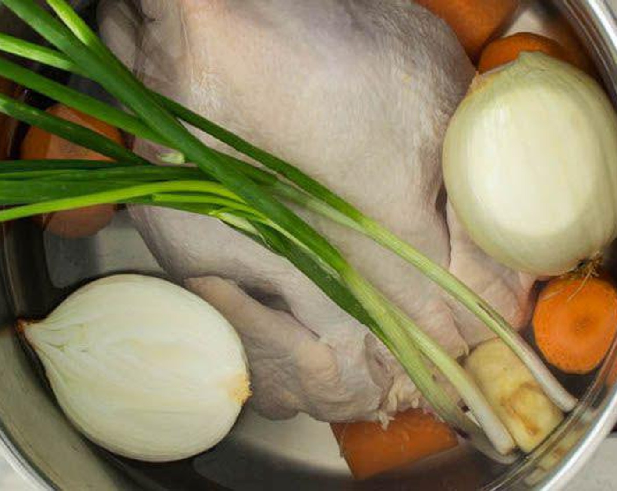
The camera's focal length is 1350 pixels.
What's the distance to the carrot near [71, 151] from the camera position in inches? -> 20.7
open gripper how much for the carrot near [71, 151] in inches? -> 1.6
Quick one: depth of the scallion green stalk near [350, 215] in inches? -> 19.3
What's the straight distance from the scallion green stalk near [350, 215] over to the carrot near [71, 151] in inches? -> 4.6
